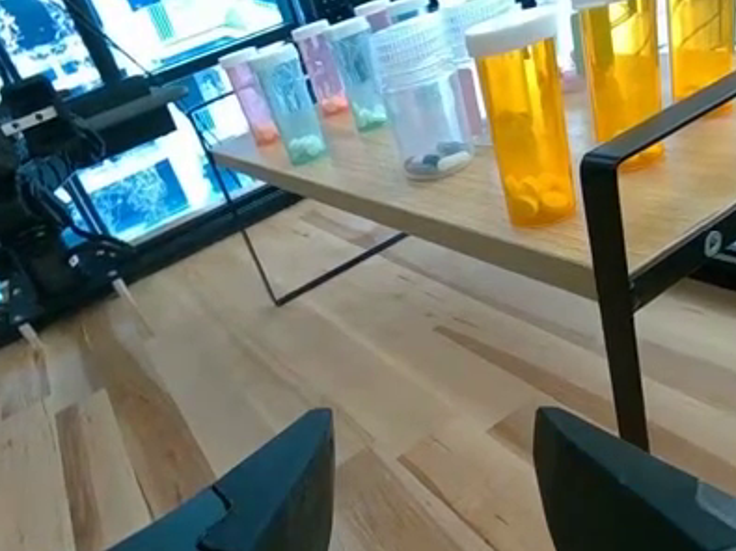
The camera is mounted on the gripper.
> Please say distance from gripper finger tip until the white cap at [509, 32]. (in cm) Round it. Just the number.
13
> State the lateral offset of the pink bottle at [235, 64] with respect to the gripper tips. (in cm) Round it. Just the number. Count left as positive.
11
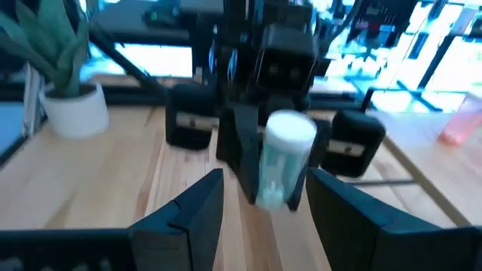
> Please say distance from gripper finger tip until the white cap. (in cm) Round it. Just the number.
3
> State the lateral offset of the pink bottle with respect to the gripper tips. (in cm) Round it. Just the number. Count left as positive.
-23
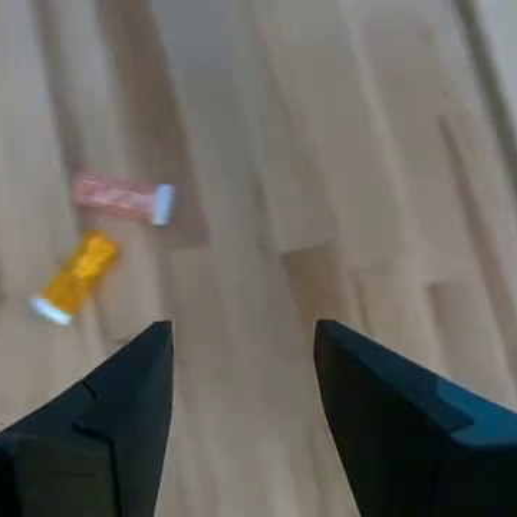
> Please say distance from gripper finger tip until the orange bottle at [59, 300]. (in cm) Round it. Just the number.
21
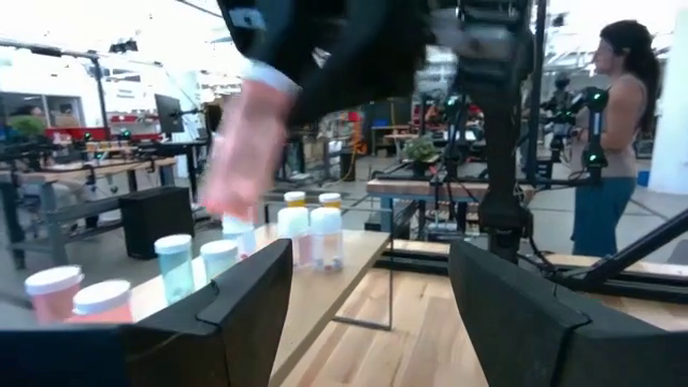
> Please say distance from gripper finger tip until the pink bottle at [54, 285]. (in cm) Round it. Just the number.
22
